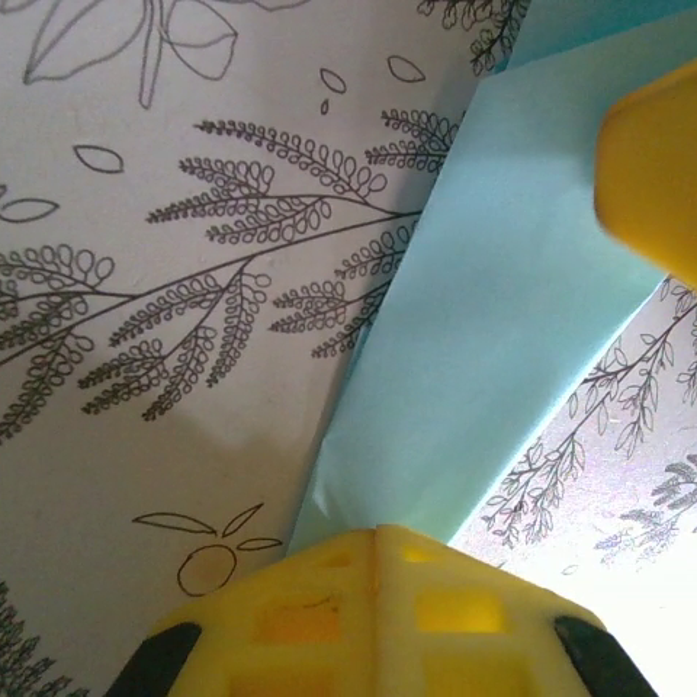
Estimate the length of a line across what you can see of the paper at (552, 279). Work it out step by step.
Actual size ≈ 3.9 cm
Opposite edges: (421, 215), (628, 317)
Size in pixels = √((628 − 421)² + (317 − 215)²) = 231 px
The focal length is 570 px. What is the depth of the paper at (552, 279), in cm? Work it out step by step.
Depth = focal length × actual size / size in pixels = 570 × 3.9 / 231 = 9.6 cm
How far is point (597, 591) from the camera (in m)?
0.134
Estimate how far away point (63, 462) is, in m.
0.071
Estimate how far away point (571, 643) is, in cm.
5.8
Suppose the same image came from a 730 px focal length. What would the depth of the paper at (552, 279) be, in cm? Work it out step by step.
Depth = focal length × actual size / size in pixels = 730 × 3.9 / 231 = 12.3 cm
